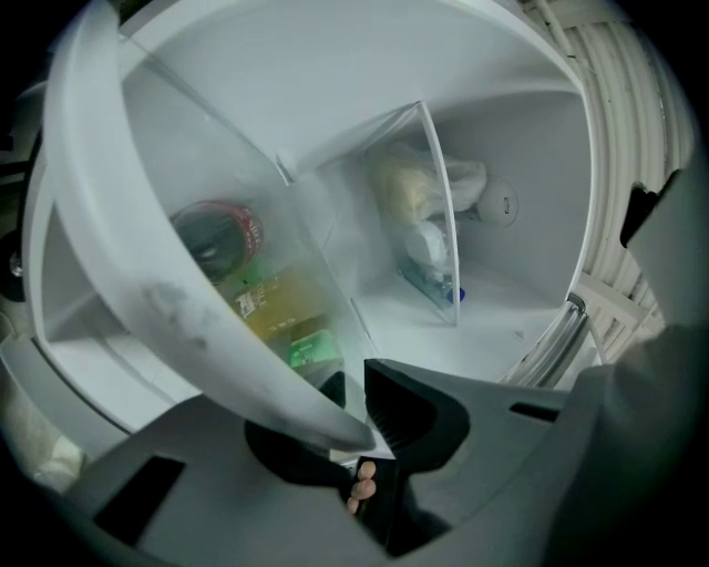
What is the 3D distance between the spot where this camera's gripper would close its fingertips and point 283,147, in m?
0.236

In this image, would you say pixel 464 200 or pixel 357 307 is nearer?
pixel 464 200

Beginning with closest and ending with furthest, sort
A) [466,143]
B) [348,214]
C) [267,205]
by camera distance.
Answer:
[466,143]
[267,205]
[348,214]

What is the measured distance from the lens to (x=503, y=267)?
35.8 cm

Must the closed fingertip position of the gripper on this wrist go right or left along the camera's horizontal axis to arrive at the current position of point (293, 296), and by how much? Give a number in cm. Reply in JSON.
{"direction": "left", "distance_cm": 10.4}

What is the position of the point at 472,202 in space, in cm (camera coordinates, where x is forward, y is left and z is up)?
(31.4, -26.9, 18.1)

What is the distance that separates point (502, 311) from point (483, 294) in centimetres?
6.9

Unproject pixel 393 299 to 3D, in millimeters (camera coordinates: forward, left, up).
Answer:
(491, -118, -54)

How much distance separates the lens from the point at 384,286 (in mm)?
555

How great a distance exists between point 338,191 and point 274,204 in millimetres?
172

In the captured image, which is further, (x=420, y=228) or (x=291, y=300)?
(x=420, y=228)

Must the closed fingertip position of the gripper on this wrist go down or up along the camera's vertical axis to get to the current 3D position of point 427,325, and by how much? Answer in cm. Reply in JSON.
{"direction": "down", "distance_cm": 5.1}

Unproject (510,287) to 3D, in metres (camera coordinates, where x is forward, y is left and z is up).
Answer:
(0.338, -0.399, -0.015)

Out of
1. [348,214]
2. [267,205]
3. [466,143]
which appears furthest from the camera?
[348,214]

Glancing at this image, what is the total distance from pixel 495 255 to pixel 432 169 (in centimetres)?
28.1

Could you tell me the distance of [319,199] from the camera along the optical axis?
0.415 m

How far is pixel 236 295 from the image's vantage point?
0.833 feet

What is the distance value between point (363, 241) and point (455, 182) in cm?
29.4

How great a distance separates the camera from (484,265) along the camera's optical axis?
0.421 metres

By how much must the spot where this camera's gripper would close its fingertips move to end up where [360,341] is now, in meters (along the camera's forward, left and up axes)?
(0.305, -0.008, -0.101)

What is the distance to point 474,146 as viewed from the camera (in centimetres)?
25.7

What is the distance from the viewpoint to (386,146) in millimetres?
338

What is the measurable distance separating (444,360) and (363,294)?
33.0cm

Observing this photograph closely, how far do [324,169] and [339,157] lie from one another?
0.051 metres

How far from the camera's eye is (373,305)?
0.506 meters

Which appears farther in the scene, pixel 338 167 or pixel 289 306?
pixel 338 167

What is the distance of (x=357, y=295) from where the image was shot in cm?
56.7
